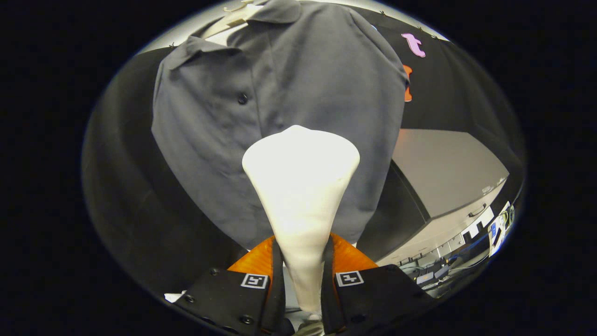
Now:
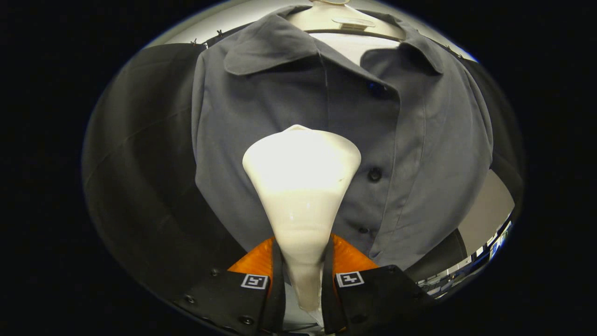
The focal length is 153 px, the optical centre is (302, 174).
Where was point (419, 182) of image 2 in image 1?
[285, 100]
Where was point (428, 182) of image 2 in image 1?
[300, 100]
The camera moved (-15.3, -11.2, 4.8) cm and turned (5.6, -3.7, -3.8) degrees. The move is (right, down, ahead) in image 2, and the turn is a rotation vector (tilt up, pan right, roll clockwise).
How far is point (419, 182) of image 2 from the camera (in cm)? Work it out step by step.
Same point in image 1: (285, 100)
Lens distortion: too large to triangulate
Depth ≈ 15.5 cm
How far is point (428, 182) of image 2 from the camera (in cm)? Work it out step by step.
Same point in image 1: (300, 100)
Lens distortion: too large to triangulate
Depth ≈ 15.5 cm
